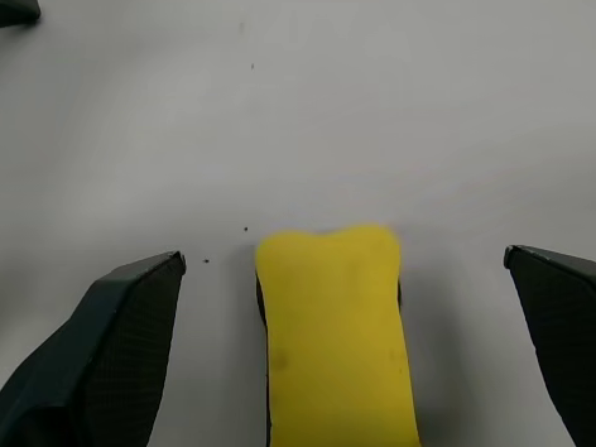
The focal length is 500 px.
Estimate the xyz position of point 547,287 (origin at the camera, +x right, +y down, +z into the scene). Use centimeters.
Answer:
(4.5, 1.1, 8.9)

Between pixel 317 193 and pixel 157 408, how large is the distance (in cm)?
8.1

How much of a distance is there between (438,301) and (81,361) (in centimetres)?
9.4

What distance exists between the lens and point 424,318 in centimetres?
13.0

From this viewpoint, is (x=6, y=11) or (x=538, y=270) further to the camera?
(x=6, y=11)

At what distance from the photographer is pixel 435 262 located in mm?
136

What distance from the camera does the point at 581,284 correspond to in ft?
0.256

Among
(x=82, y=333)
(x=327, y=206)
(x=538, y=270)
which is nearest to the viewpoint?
(x=82, y=333)

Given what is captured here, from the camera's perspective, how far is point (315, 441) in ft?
0.324

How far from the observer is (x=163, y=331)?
9.3 cm

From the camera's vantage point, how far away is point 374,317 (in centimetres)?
11.2

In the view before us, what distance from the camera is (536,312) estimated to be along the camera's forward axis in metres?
0.094

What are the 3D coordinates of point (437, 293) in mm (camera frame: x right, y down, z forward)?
(37, 19, 132)

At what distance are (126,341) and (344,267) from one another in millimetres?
60

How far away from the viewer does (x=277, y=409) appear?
102 millimetres

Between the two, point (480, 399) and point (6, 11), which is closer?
point (480, 399)

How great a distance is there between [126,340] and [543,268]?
0.073 meters

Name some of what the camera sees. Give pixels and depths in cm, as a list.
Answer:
- eraser (336, 364): 10.7 cm
